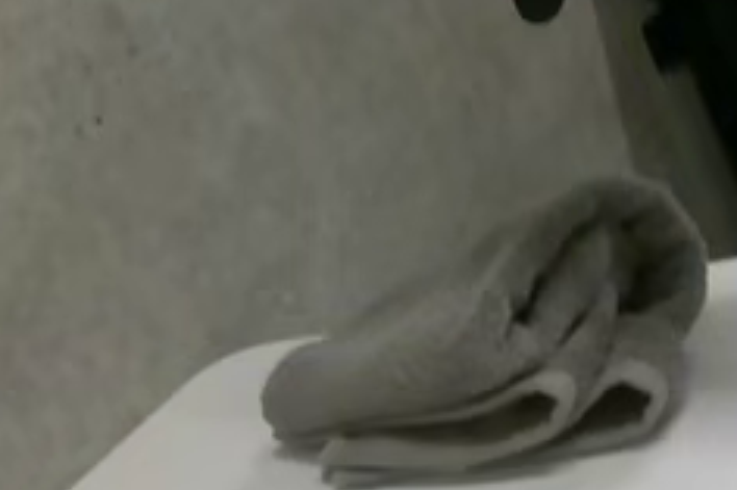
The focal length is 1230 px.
[request] gripper aperture needed for the grey towel?
A: 18.7 centimeters
B: 4.9 centimeters
C: 9.6 centimeters
D: 2.5 centimeters
[reply] C: 9.6 centimeters
[request] Compute the real length of the grey towel.
A: 23.0 centimeters
B: 45.7 centimeters
C: 181.0 centimeters
D: 91.0 centimeters
[reply] A: 23.0 centimeters
[request] Estimate the camera's range to the grey towel.
A: 26.4 centimeters
B: 56.8 centimeters
[reply] B: 56.8 centimeters
